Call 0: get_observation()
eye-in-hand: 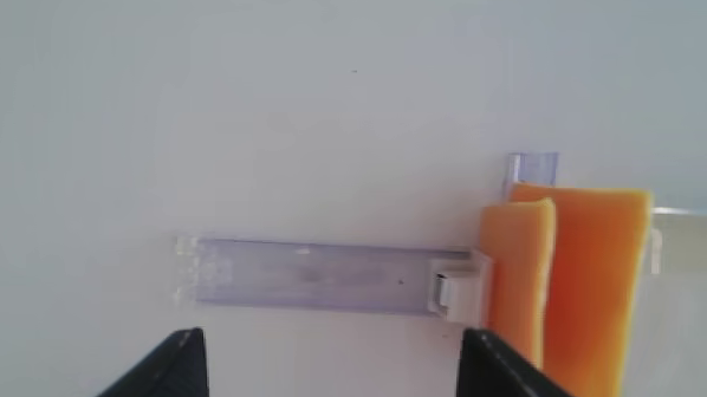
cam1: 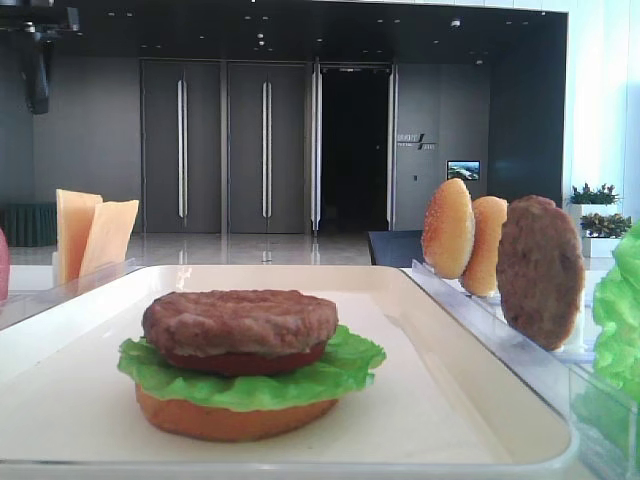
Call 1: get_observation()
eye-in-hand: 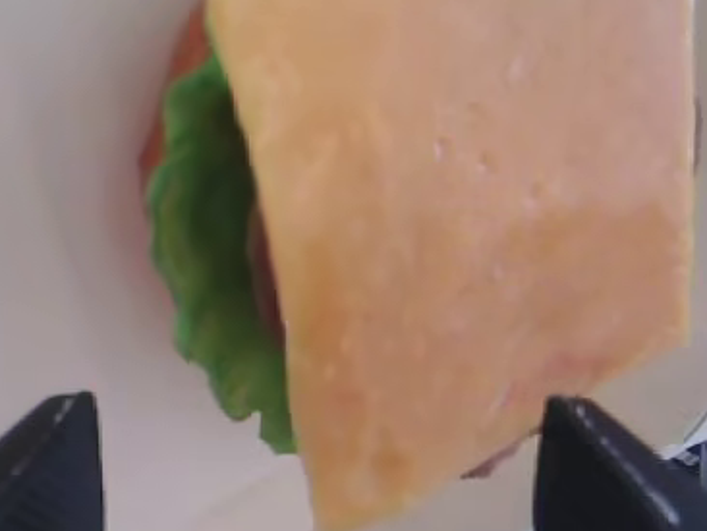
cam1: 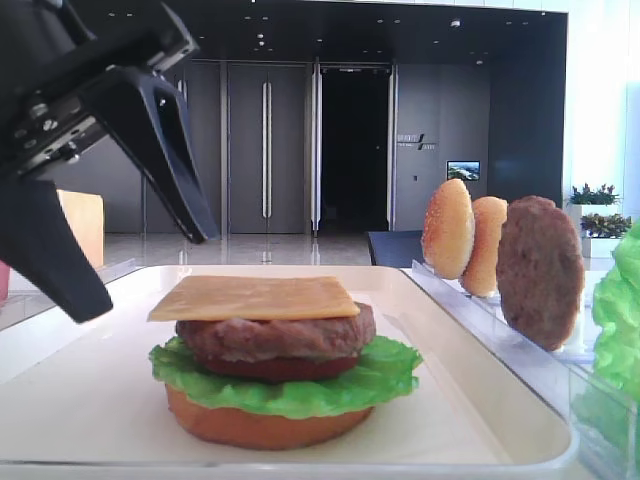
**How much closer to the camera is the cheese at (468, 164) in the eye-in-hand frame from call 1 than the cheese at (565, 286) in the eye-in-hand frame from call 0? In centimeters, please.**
8.5 centimeters.

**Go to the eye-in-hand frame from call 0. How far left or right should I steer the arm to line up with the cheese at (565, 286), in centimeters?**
Right 9.0 centimeters.

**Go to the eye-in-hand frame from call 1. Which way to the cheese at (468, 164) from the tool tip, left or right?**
Right.

